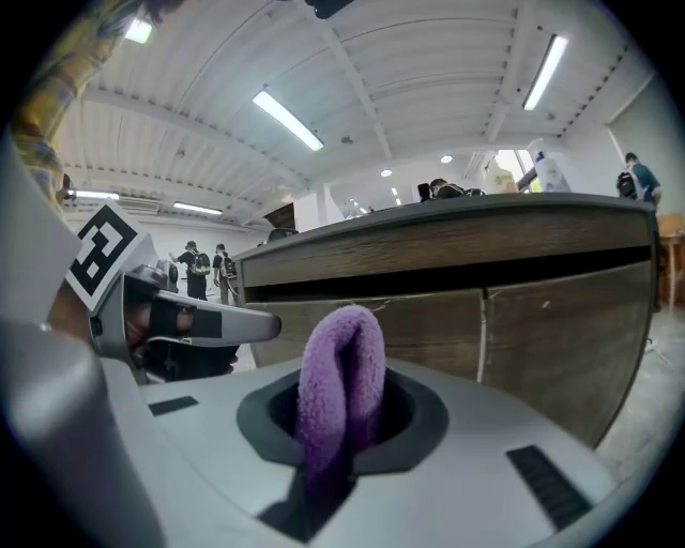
depth from camera for the surface at (331, 148)
A) 376 cm
B) 236 cm
C) 599 cm
Answer: B)
So how far away from us is the surface at (412, 135) in this picture?
A) 408 cm
B) 805 cm
C) 105 cm
D) 207 cm
Answer: D)
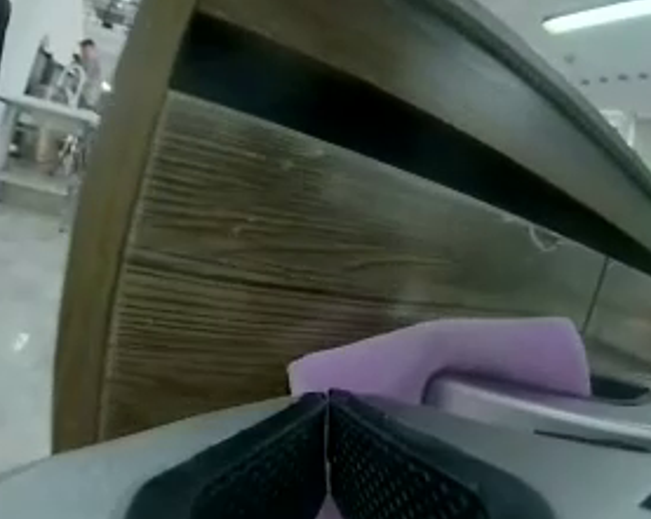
depth from camera for the cloth at (457, 362)
A) 7 cm
B) 4 cm
C) 13 cm
Answer: C)
So how far away from us is the surface at (186, 142) in this picture?
A) 11 cm
B) 18 cm
Answer: A)
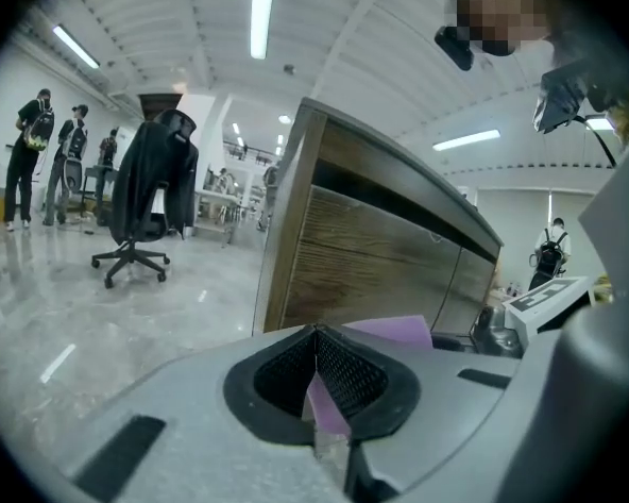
depth from camera for the cloth at (393, 328)
A) 6 cm
B) 12 cm
C) 4 cm
D) 9 cm
Answer: B)
So how far away from us is the surface at (344, 254) in this picture?
A) 19 cm
B) 9 cm
C) 13 cm
D) 27 cm
Answer: A)
